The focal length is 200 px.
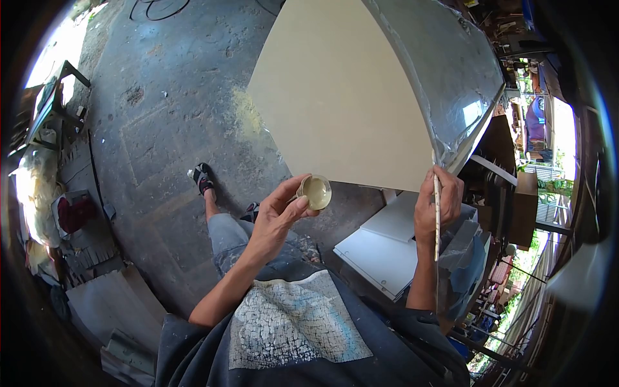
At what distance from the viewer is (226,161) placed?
3.833 ft

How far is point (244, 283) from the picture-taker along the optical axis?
1.005 feet

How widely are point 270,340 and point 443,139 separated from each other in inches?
18.51

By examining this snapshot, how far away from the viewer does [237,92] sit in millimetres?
1140

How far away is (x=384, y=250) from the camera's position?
4.460 feet

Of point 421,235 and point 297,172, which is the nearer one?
point 421,235

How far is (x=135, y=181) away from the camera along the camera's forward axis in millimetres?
905

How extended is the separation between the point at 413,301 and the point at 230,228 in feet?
2.02

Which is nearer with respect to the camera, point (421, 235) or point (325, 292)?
point (421, 235)

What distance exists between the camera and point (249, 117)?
118.9cm

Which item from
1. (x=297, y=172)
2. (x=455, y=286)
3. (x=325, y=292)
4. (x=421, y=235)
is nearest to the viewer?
(x=421, y=235)

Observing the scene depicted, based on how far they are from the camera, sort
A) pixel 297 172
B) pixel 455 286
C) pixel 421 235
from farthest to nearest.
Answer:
pixel 297 172 > pixel 455 286 > pixel 421 235

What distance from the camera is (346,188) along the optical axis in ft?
5.11

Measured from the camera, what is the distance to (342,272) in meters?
1.61

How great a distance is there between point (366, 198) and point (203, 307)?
1.51 m

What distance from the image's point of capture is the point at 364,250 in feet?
4.70

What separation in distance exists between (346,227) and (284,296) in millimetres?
1337

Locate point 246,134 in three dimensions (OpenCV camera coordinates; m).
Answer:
(-0.411, -0.406, 1.204)

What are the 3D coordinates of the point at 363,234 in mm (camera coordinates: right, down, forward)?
(440, 307, 1556)

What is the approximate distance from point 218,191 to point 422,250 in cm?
116.8

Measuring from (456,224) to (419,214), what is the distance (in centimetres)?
137.1

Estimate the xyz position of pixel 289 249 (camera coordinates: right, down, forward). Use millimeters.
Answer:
(-55, 143, 523)
